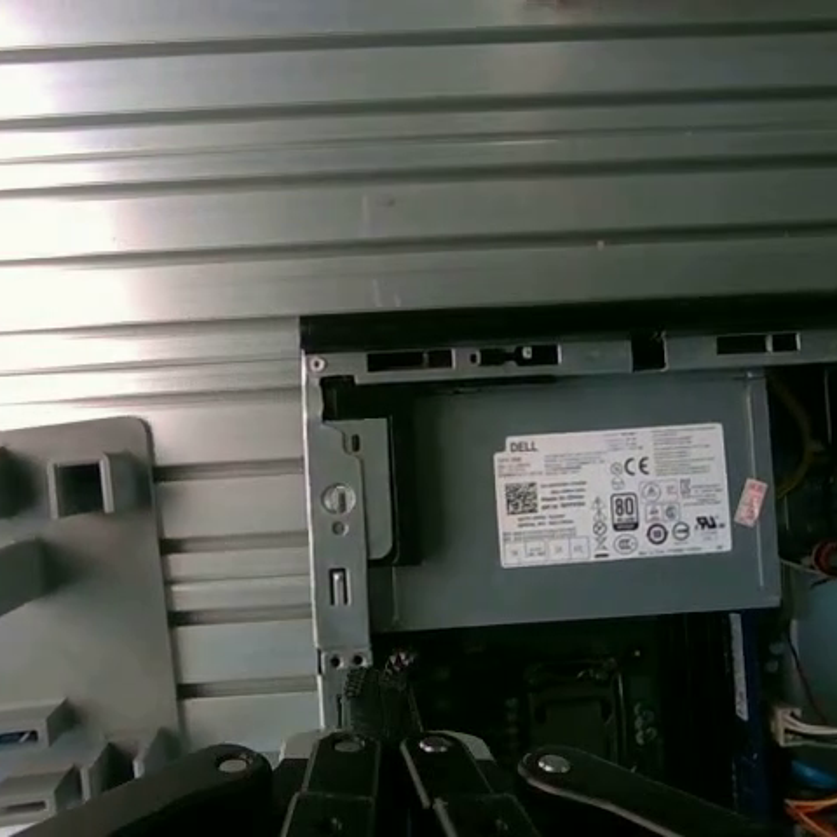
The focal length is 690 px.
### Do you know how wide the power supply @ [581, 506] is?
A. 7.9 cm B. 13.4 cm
A

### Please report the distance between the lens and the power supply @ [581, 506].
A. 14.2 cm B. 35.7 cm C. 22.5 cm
C

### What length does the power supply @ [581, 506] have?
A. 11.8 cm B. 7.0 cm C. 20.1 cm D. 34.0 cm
A

